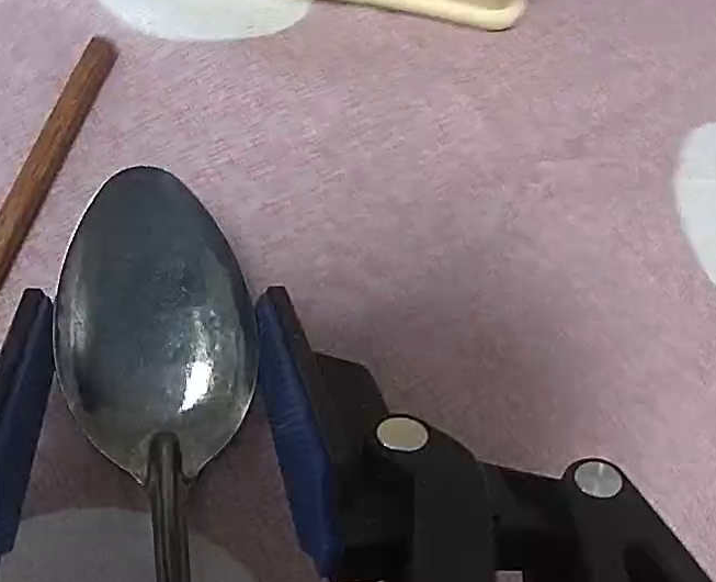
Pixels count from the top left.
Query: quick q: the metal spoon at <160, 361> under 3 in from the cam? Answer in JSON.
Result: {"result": false}
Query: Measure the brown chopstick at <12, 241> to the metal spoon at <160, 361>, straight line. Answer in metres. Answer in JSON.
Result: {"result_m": 0.051}
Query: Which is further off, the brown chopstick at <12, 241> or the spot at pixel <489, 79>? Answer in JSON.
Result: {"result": "spot at pixel <489, 79>"}
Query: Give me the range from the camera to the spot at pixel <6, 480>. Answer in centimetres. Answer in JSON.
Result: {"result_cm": 7.6}
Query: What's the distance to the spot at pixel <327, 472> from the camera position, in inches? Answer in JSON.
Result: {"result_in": 3.2}
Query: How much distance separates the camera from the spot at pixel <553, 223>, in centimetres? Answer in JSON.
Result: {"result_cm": 16.6}
